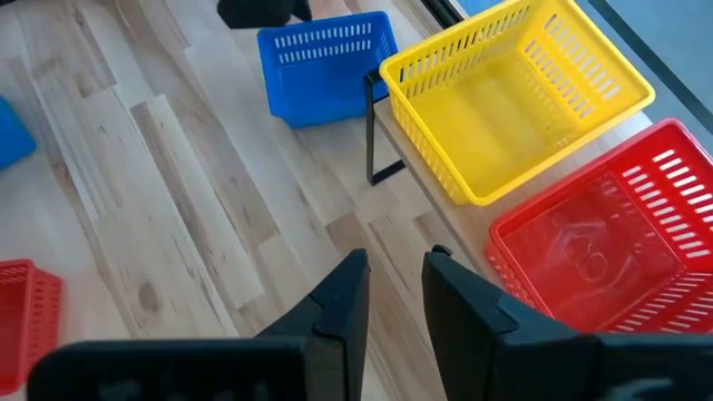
Question: Is the fingertip distance to the blue basket near x=320, y=55 shorter than 20 cm?
Answer: no

Question: distance left right from fingers to the metal bracket near x=372, y=78? Give it in cm.
Answer: left 0.4 cm

Question: Would moving the gripper 30 cm in its pointing direction leave it still before the red basket near x=597, y=251?
Answer: no

Question: Can you confirm the red basket near x=597, y=251 lies to the right of the end effector?
Answer: yes

Question: Up or down, going by the wrist camera, to point the end effector at the metal bracket near x=372, y=78?
Answer: up

Question: in the cam frame, jaws up or down toward the yellow basket near x=518, y=84
Answer: up

Question: Looking at the image, how far left or right of the fingertips is the yellow basket near x=518, y=84? Give it in cm.
Answer: right 12.1 cm

